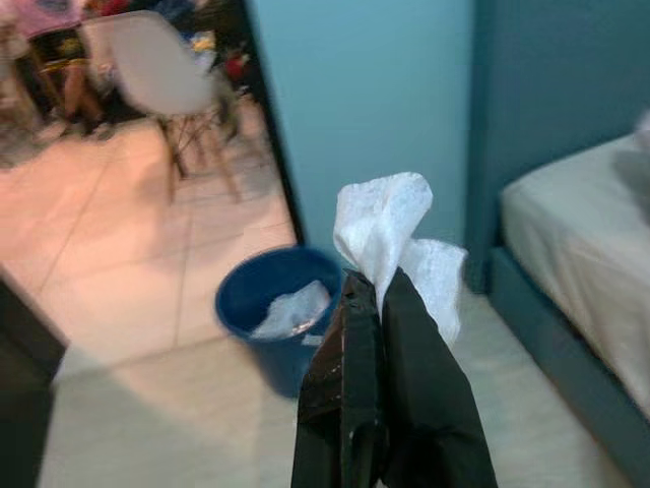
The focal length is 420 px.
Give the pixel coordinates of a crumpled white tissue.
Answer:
(392, 229)

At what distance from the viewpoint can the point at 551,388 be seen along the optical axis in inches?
35.60

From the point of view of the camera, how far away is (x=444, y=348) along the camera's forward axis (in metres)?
0.070

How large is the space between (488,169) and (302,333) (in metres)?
0.516

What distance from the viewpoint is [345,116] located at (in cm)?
83.9

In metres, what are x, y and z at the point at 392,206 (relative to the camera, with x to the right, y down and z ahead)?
(0.016, -0.009, 0.104)

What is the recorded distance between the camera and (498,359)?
3.216ft

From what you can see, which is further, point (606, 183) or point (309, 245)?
point (309, 245)

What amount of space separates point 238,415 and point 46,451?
46.5 centimetres

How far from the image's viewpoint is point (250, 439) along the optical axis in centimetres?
93.0

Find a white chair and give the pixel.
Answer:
[161, 81]

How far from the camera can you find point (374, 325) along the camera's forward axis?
0.077 m

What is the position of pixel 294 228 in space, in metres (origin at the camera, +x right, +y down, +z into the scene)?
(-0.086, -0.035, 0.984)

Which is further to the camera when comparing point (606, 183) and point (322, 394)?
point (606, 183)

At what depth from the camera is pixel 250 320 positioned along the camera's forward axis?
39.95 inches

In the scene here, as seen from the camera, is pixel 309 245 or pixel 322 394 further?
pixel 309 245

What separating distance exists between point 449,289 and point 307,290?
91.6 centimetres

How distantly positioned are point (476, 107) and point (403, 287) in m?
0.873

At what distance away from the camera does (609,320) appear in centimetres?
64.1
